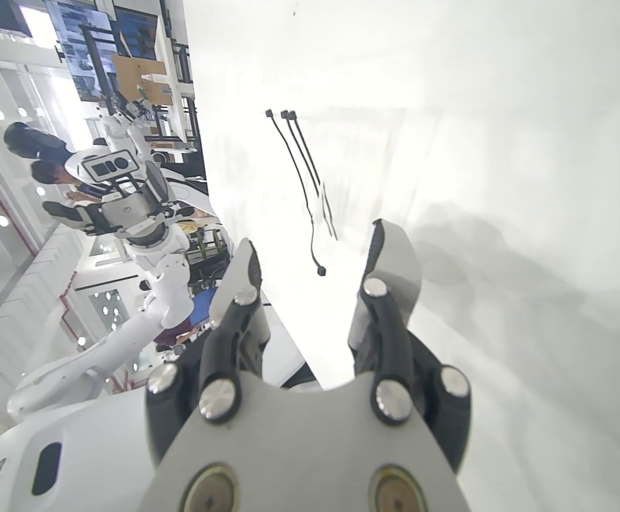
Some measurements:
range point (392, 63) to the table at (492, 114): 2.4 in.
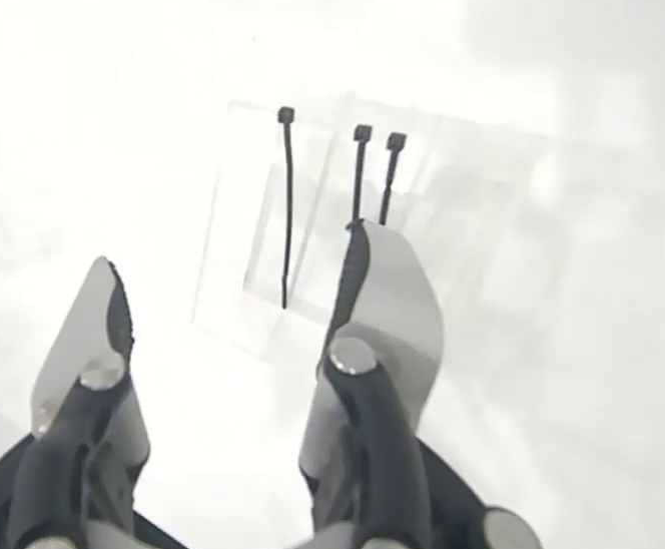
range point (91, 493) to point (221, 447): 7.9 in.
